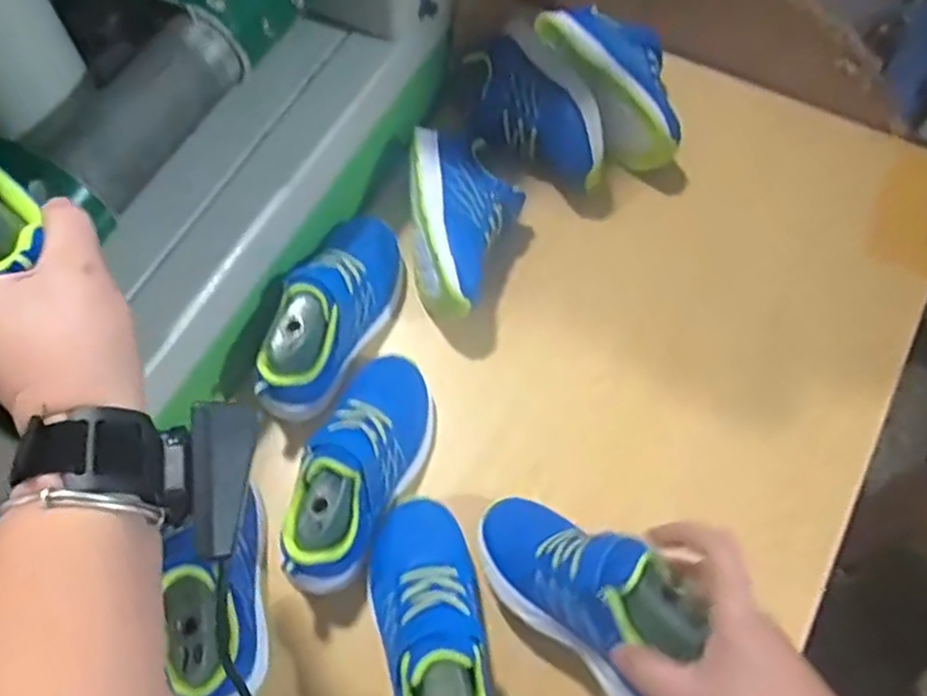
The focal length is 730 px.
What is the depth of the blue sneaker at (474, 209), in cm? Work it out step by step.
Edges: (460, 136), (460, 314)
True size across the view ≈ 15.8 cm
Apparent size = 314 - 136 = 178 px
Distance from the camera = focal length * true size / apparent size = 730 * 15.8 / 178 = 64.8 cm
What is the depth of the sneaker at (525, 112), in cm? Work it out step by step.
Edges: (483, 47), (588, 189)
True size across the view ≈ 16.6 cm
Apparent size = sqrt((588 - 483)^2 + (189 - 47)^2) = 177 px
Distance from the camera = focal length * true size / apparent size = 730 * 16.6 / 177 = 68.5 cm
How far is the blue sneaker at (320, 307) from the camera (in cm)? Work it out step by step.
Edges: (391, 227), (260, 403)
True size across the view ≈ 18.2 cm
Apparent size = sqrt((391 - 260)^2 + (403 - 227)^2) = 219 px
Distance from the camera = focal length * true size / apparent size = 730 * 18.2 / 219 = 60.7 cm
